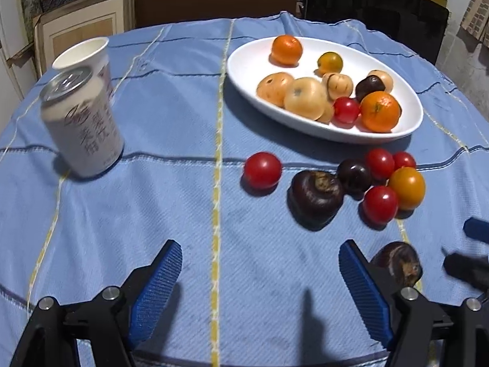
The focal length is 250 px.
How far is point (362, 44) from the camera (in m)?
0.458
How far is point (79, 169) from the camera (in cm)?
18.0
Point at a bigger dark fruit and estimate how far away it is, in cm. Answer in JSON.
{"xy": [400, 257], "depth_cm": 14.7}
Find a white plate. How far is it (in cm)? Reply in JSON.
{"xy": [248, 65], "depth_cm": 30.5}
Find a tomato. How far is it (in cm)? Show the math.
Position in the image: (262, 170)
Edges: (243, 170), (281, 170)
Size in the image = 281 - 243 = 38 px
Real size: about 2.9 cm
Depth = focal length * real size / size in the image = 250 * 2.9 / 38 = 19.1 cm
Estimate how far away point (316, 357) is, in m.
0.123
